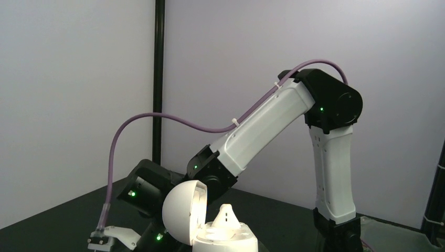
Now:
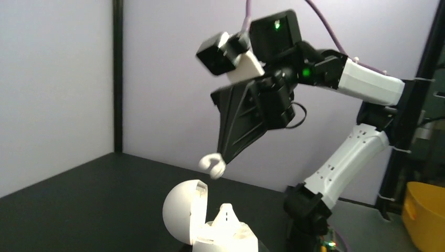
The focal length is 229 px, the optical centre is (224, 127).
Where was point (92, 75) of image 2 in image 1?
[136, 95]
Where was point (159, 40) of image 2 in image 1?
[195, 62]
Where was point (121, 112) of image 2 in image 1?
[159, 128]
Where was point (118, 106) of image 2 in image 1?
[157, 122]
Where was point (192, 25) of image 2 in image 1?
[225, 48]
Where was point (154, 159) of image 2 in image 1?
hidden
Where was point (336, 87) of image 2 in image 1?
moved
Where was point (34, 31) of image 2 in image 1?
[93, 59]
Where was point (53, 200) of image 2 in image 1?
[101, 206]
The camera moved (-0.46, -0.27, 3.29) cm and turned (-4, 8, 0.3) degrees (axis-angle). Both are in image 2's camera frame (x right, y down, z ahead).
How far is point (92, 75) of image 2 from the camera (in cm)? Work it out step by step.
Same point in image 1: (136, 95)
Lens distortion: small
Corrected for the turn = (136, 95) rotated by (4, -8, -0.3) degrees = (95, 76)
Disparity in x = 95 − 92 = 3 px, too small to triangulate
Depth ≈ 83.0 cm
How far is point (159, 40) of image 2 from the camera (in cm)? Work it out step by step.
Same point in image 1: (195, 62)
Lens distortion: small
Corrected for the turn = (195, 62) rotated by (4, -8, -0.3) degrees = (160, 42)
Disparity in y = 42 − 40 = 2 px, too small to triangulate
Depth ≈ 86.2 cm
